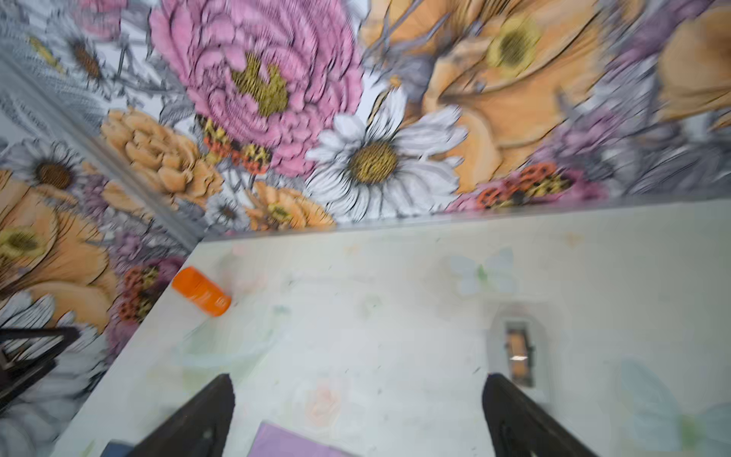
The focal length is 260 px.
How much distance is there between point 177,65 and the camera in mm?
441

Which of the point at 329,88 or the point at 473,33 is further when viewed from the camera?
the point at 329,88

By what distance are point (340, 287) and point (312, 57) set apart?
363 mm

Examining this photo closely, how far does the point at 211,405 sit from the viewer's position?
0.079m

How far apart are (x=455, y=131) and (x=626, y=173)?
0.927 feet

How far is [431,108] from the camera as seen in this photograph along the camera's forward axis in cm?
40.1

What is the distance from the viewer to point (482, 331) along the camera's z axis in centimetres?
36.3

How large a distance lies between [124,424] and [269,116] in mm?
587

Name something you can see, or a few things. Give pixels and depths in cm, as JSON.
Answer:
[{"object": "grey tape dispenser", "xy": [518, 347], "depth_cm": 28.8}, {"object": "paper", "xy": [292, 441], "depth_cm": 35.6}]

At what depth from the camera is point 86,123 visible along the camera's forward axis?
0.577 m

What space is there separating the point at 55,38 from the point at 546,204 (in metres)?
0.926

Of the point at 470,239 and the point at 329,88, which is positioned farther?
the point at 470,239

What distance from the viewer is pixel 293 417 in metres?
0.375

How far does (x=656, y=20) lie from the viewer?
28.7 cm

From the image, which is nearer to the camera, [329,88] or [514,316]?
[514,316]

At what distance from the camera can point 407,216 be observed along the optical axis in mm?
575

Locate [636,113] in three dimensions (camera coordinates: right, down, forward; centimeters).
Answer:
(38.1, -16.7, 35.2)

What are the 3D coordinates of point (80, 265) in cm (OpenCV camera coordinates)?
(-63.2, 4.7, 57.8)
